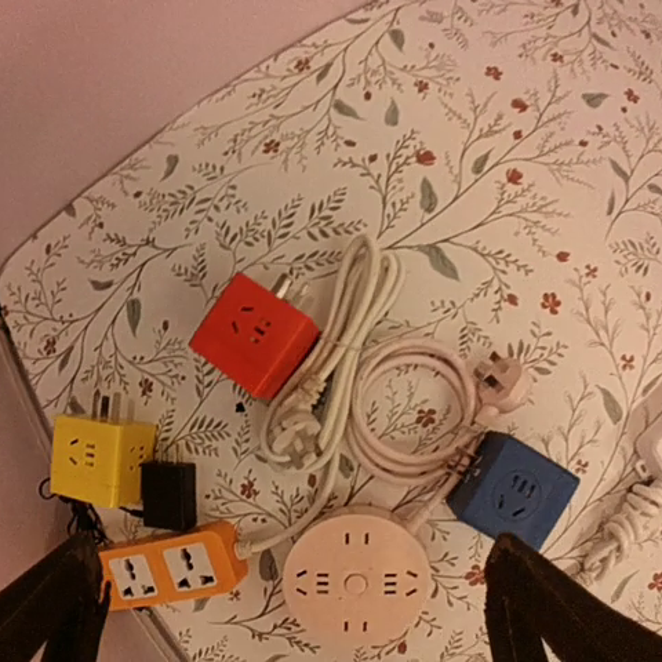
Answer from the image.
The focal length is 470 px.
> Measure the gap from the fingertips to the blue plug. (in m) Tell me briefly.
Right now, the blue plug is 0.205 meters from the gripper tips.
